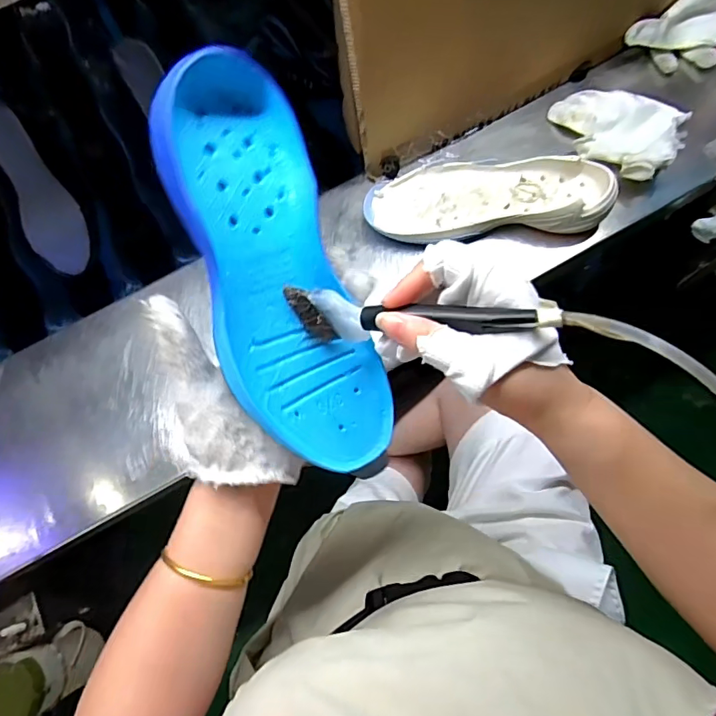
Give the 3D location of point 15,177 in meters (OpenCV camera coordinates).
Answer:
(-0.458, -0.241, 0.658)

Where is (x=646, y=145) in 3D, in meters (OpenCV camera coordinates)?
(0.356, -0.262, 0.608)

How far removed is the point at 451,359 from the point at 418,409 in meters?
0.449

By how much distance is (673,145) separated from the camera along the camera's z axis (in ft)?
1.853

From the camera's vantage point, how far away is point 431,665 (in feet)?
0.756

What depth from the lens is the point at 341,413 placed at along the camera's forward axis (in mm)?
333

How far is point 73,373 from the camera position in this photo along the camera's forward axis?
1.925 feet

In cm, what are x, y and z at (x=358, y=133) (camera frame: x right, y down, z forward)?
(0.0, -25.9, 56.6)

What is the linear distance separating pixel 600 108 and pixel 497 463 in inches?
18.14

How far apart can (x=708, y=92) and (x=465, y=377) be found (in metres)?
0.742

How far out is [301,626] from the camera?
0.408 m

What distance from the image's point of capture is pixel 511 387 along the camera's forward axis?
0.258 metres

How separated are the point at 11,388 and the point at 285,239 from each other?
481mm

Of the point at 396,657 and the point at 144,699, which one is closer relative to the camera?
the point at 396,657

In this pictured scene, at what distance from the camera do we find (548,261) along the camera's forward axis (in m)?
0.589

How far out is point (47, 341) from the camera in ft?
1.962

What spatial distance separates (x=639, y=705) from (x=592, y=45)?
28.35 inches

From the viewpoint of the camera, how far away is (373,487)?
695 millimetres

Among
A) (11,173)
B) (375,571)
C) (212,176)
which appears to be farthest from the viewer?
(11,173)

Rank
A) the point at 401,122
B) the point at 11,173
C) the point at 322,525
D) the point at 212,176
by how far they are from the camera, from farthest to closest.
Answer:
1. the point at 11,173
2. the point at 401,122
3. the point at 322,525
4. the point at 212,176

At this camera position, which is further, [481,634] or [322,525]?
[322,525]

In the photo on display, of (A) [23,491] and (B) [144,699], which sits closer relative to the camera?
(B) [144,699]

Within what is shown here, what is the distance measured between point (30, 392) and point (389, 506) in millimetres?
449
